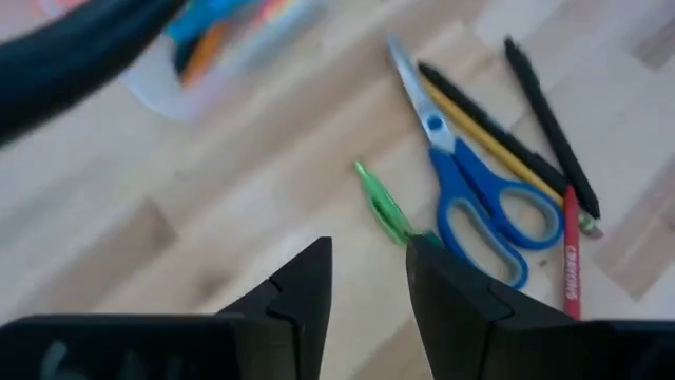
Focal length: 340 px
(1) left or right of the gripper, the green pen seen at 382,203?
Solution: Looks like right.
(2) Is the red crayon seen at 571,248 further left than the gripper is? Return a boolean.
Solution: false
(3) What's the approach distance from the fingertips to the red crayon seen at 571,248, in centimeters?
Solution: 9.3 cm.
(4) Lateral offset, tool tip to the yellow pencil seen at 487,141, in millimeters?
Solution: Should be 91 mm right.
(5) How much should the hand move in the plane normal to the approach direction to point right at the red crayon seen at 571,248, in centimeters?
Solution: It's 13.5 cm right and 5.0 cm down in the gripper's frame.
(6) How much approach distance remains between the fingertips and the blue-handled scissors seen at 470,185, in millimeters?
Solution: Something like 118 mm.
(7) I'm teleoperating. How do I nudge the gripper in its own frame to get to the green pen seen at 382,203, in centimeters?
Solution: Using the gripper's own axes, the move from the fingertips to the green pen seen at 382,203 is 1.7 cm right, 2.6 cm down and 10.9 cm forward.
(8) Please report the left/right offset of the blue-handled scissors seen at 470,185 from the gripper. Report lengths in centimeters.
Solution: Roughly 7.6 cm right.
